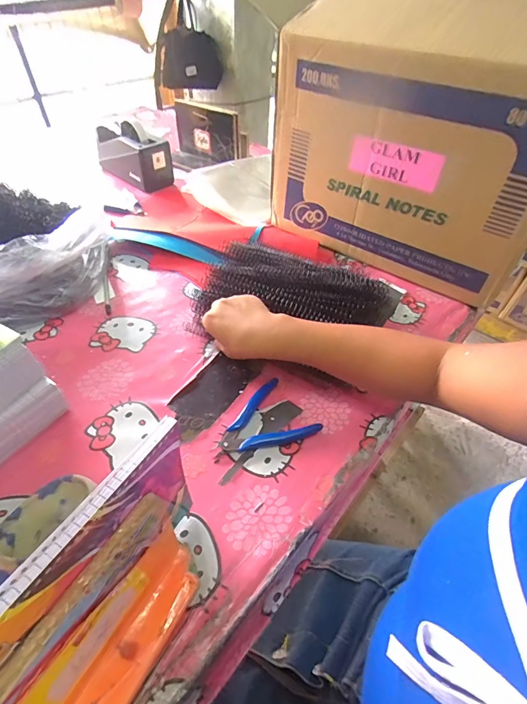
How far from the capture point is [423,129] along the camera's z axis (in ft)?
1.646

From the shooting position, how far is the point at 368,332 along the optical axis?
42.0 centimetres

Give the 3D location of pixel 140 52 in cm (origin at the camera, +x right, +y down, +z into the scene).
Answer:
(-56.2, -136.8, 176.3)

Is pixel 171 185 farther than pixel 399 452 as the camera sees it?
No

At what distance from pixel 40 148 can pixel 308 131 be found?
1.528 metres

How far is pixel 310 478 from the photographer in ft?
1.307

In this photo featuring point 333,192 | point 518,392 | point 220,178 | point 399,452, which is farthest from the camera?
point 399,452

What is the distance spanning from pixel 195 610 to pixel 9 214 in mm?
534

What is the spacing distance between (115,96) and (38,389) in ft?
6.532

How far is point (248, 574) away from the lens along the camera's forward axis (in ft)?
1.094

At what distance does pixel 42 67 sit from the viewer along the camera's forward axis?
1.610 meters

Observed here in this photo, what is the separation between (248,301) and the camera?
17.73 inches

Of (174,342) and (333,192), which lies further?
(333,192)

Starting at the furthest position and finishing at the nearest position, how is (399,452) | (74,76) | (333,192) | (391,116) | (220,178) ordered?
(74,76)
(399,452)
(220,178)
(333,192)
(391,116)

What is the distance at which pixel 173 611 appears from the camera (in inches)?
12.05

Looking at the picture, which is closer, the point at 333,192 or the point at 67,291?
the point at 67,291

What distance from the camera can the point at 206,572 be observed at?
13.12 inches

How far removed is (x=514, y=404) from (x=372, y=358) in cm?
15.1

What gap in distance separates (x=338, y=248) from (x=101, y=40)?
1733 millimetres

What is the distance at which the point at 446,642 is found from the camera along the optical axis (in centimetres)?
19.3

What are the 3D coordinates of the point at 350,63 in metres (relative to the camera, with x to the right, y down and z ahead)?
(0.119, -0.392, 0.528)

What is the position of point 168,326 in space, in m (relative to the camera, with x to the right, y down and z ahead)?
(-0.138, -0.038, 0.556)

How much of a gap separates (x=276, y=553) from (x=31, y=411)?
28.6 centimetres
